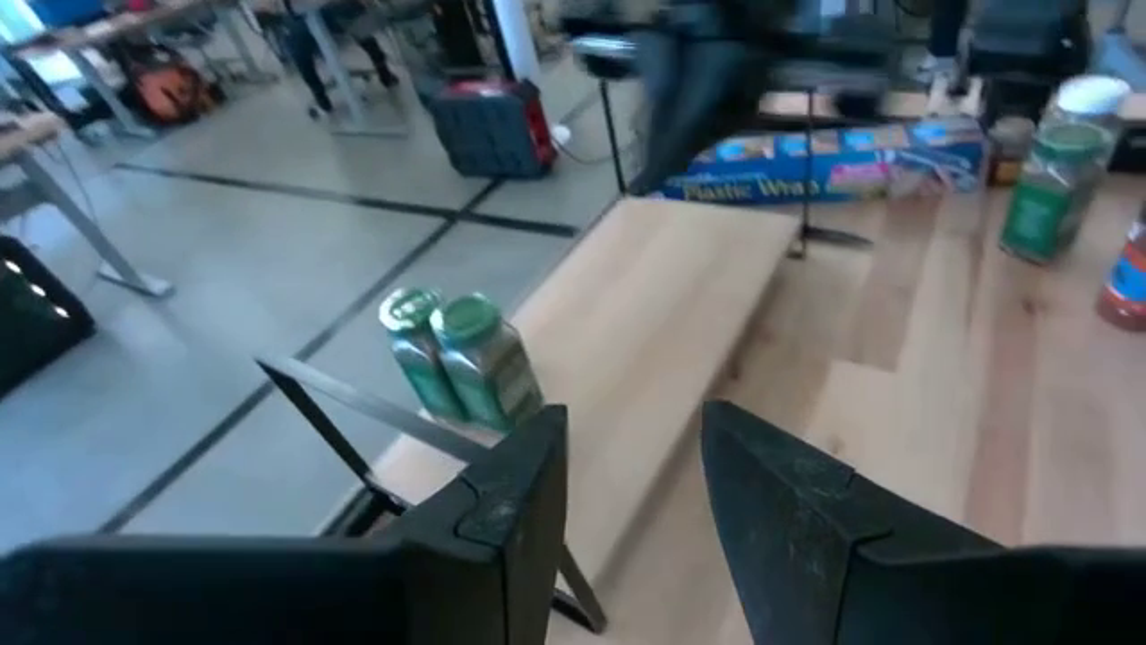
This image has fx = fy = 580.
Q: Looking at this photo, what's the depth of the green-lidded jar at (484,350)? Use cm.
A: 36.3 centimeters
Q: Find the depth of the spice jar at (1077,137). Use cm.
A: 44.0 centimeters
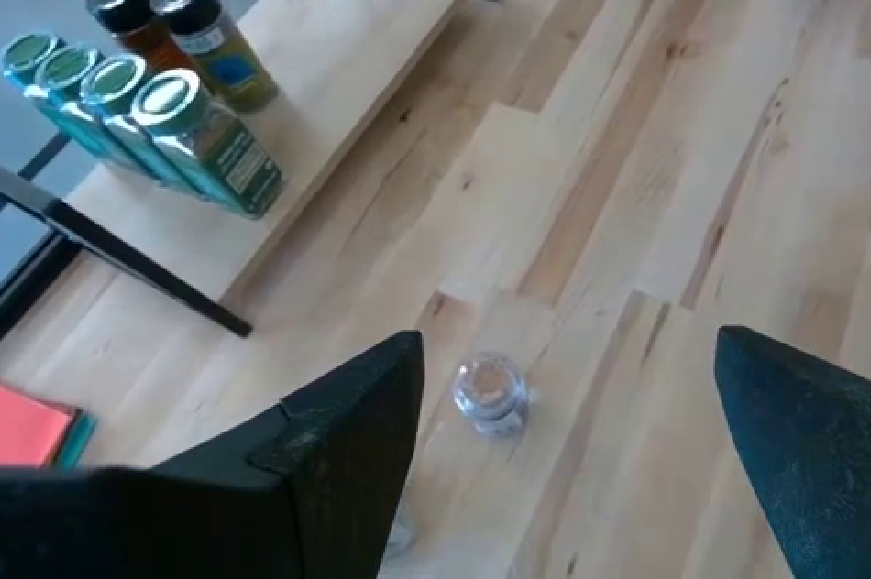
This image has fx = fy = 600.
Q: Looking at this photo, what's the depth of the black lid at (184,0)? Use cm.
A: 40.7 centimeters
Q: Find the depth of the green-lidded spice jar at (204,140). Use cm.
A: 37.4 centimeters
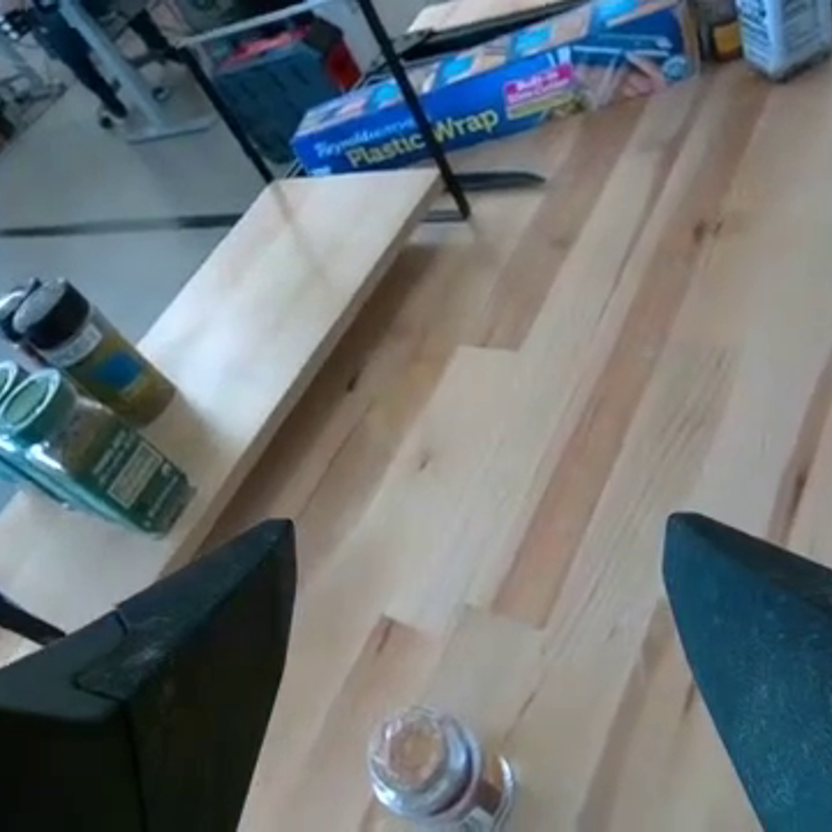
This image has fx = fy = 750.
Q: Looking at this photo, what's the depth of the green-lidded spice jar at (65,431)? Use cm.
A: 38.4 centimeters
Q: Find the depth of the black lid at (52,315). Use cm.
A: 45.4 centimeters
